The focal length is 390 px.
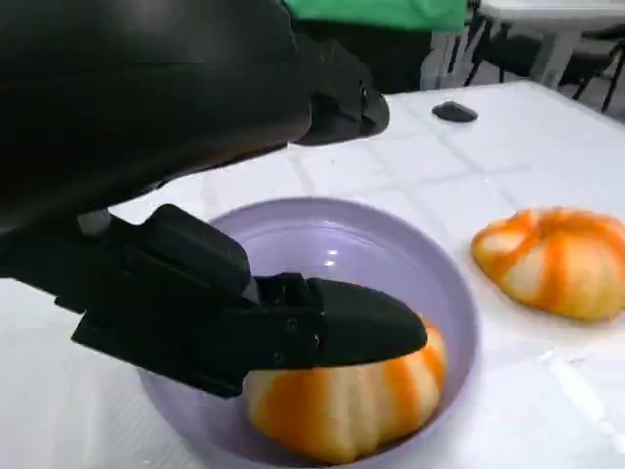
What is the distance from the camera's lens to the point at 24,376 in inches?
8.49

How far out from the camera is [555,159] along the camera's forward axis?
41.1 cm

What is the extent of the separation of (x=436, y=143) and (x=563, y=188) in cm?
13.6

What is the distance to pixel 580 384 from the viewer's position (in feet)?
0.709

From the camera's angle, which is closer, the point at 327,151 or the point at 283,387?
the point at 283,387

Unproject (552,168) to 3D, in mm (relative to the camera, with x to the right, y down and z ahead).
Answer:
(244, -71, 397)

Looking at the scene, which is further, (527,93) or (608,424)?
(527,93)

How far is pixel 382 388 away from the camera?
169 mm

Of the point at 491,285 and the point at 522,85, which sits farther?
the point at 522,85

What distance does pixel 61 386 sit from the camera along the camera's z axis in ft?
0.696

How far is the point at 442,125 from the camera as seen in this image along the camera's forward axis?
466mm

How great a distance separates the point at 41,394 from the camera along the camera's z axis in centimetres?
20.8

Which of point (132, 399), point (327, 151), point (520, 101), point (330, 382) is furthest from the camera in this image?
point (520, 101)

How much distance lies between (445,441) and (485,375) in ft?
0.158

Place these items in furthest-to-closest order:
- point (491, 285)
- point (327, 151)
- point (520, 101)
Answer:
1. point (520, 101)
2. point (327, 151)
3. point (491, 285)

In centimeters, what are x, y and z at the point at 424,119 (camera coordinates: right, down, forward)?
(13.3, -14.6, 48.0)

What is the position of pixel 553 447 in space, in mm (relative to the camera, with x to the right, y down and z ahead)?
(118, 106, 190)

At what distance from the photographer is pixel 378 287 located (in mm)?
261

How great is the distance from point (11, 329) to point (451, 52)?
0.763m

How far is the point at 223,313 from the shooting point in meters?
0.102

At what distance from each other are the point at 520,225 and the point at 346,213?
0.126 m

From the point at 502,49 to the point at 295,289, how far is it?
190.0 cm

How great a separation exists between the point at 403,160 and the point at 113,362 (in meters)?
0.314
